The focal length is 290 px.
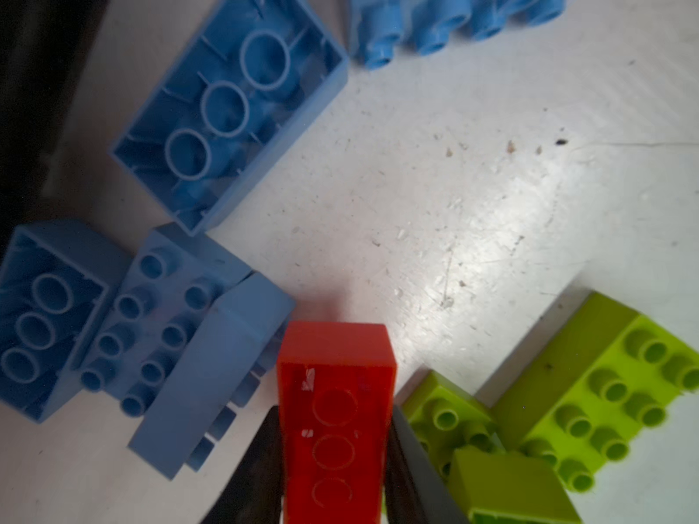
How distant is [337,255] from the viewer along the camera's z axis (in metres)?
0.11

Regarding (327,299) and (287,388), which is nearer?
(287,388)

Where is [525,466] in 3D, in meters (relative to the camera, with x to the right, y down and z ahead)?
(0.059, 0.065, 0.104)

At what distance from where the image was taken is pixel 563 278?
0.379ft

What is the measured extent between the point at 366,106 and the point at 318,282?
0.06 m

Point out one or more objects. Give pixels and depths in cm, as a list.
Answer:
- table (478, 203): 10.7 cm
- blue bricks (228, 104): 8.1 cm
- lime green bricks (619, 386): 10.4 cm
- red brick (335, 363): 7.5 cm

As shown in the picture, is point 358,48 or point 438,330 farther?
point 438,330

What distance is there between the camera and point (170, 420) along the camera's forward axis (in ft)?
0.30

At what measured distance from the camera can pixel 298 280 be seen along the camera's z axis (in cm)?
11.4

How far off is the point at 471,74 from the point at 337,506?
13.2cm

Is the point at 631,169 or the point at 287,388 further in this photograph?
the point at 631,169

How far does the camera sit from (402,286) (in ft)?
0.38

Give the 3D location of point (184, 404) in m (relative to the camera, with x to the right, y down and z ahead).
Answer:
(-0.053, 0.042, 0.091)

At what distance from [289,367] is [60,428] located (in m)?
0.14

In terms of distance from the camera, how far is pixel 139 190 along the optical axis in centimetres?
10.3

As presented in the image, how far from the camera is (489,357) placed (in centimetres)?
12.4

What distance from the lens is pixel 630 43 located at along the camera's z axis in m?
0.10
